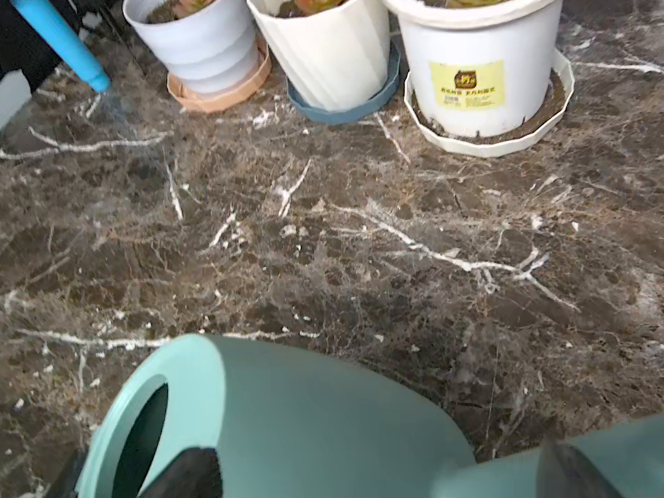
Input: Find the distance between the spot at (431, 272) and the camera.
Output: The camera is 38.7cm from the spot at (431, 272).
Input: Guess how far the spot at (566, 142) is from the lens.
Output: About 41.0cm from the camera.
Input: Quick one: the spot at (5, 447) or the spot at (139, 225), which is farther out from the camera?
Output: I think the spot at (139, 225).
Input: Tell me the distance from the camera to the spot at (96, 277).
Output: The camera is 48.6cm from the spot at (96, 277).
